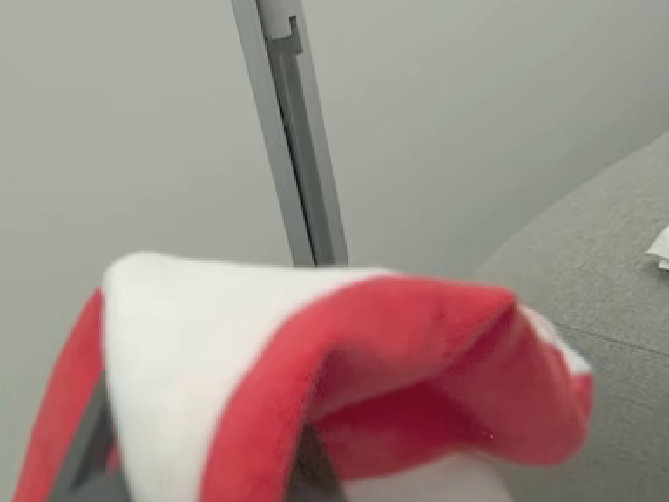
**Question:** Estimate how far from the lens the spot at (305, 182) is. Use cm. Return JSON.
**Answer:** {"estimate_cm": 83.2}

**Question:** Estimate the true distance between the spot at (497, 54) and the spot at (537, 154). Use cm. Return JSON.
**Answer:** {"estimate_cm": 15.0}

**Question:** how far away is the spot at (204, 40) from the camera in this shot
Use cm. Return JSON.
**Answer:** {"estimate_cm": 71.5}

